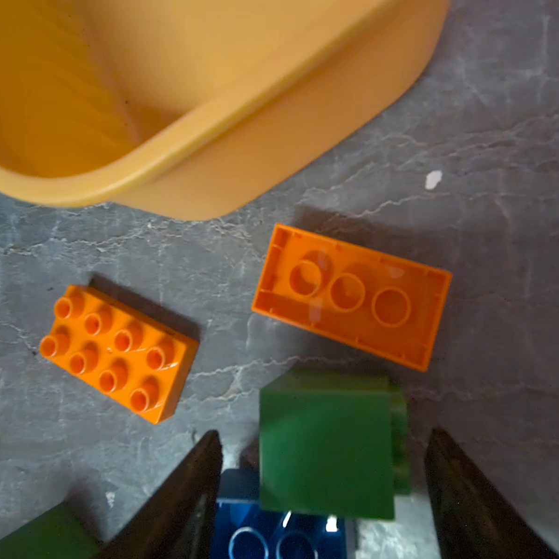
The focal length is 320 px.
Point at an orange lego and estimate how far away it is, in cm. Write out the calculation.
Position in the image: (357, 296)
Endpoints: (263, 271), (438, 322)
Size in pixels = √((438 - 263)² + (322 - 271)²) = 182 px
Real size ≈ 6.3 cm
Distance from the camera = focal length · real size / size in pixels = 320 · 6.3 / 182 = 11.1 cm
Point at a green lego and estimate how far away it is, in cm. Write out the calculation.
Position in the image: (332, 418)
Endpoints: (260, 444), (405, 445)
Size in pixels = √((405 - 260)² + (445 - 444)²) = 145 px
Real size ≈ 4.3 cm
Distance from the camera = focal length · real size / size in pixels = 320 · 4.3 / 145 = 9.5 cm
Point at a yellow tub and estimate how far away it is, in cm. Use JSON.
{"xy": [162, 107], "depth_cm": 14.4}
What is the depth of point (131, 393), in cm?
12.1
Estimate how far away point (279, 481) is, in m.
0.09
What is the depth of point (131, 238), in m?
0.14
